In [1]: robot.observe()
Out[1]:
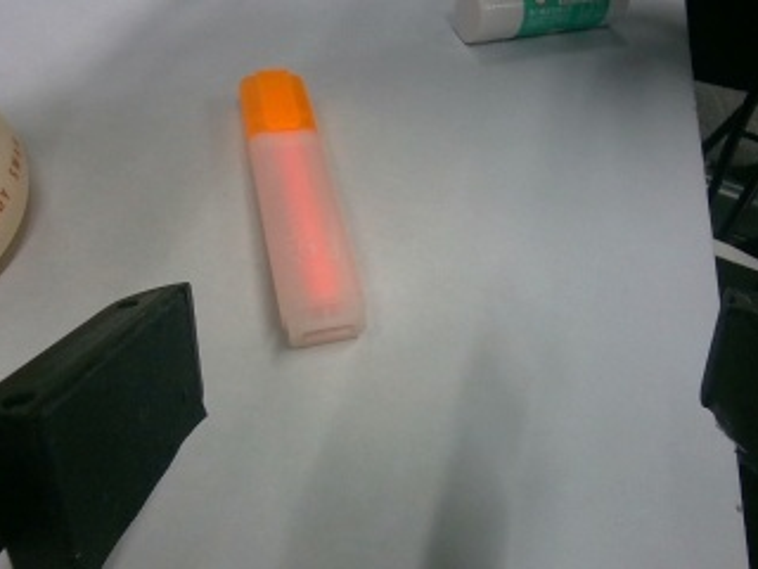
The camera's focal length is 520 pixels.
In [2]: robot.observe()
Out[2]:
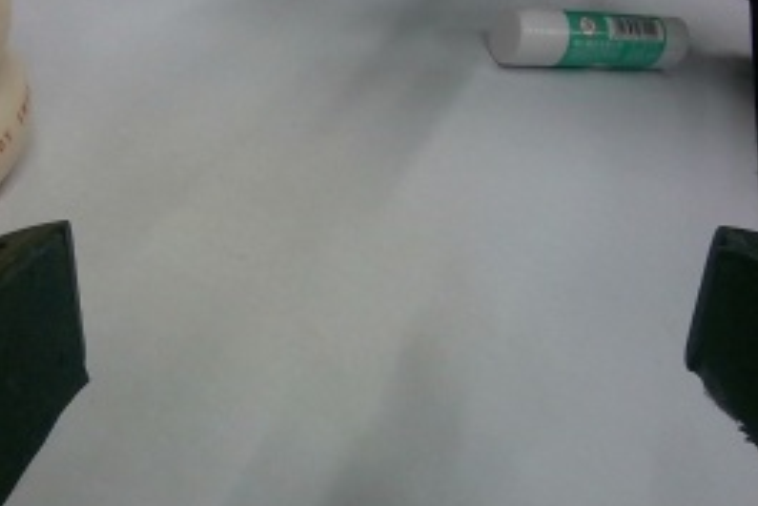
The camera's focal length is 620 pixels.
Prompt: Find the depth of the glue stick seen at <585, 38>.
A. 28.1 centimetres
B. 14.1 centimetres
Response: A. 28.1 centimetres

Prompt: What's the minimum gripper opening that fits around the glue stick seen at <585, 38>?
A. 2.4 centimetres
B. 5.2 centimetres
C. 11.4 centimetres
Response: A. 2.4 centimetres

